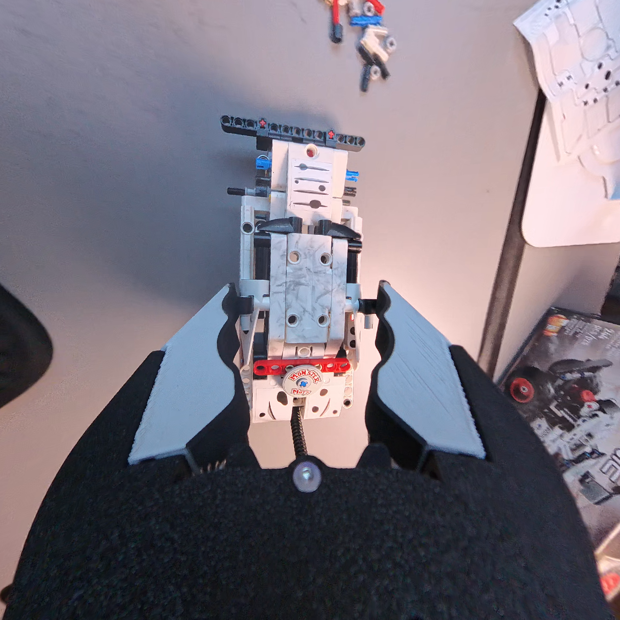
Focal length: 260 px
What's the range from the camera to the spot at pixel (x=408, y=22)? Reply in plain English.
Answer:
The spot at pixel (x=408, y=22) appears at a camera distance of 202 mm.
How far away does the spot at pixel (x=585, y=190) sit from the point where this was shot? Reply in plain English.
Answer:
From the look of it, the spot at pixel (x=585, y=190) is 275 mm from the camera.
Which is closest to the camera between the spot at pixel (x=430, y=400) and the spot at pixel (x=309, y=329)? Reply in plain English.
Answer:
Comparing how far the spot at pixel (x=430, y=400) and the spot at pixel (x=309, y=329) are from the camera, the nearer is the spot at pixel (x=430, y=400).
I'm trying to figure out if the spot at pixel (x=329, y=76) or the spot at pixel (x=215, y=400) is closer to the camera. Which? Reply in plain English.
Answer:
Of the spot at pixel (x=329, y=76) and the spot at pixel (x=215, y=400), nearest the camera position is the spot at pixel (x=215, y=400).
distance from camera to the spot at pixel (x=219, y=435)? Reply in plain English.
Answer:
The z-distance from the camera to the spot at pixel (x=219, y=435) is 66 mm.
